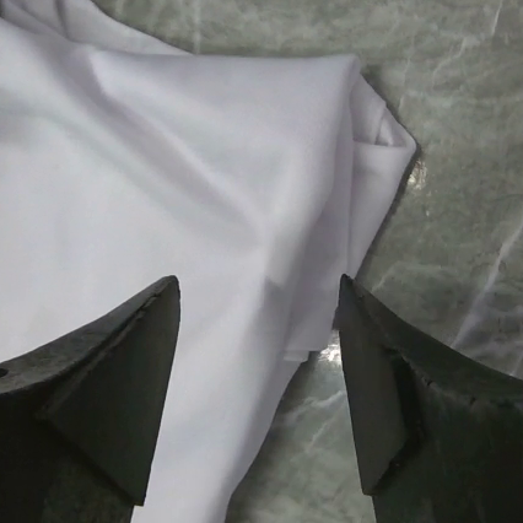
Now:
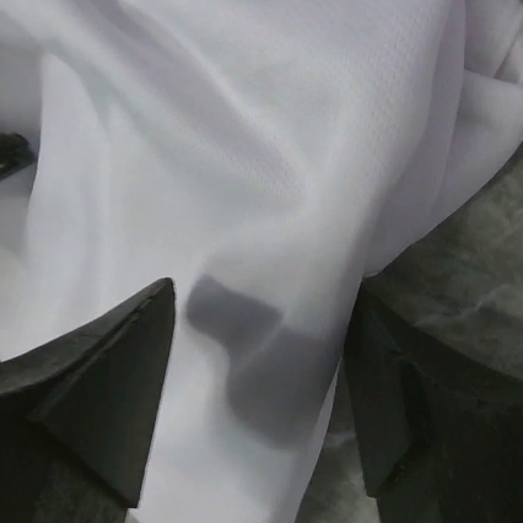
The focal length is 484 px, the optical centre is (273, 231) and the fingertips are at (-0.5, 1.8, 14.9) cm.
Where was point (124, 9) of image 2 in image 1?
[109, 100]
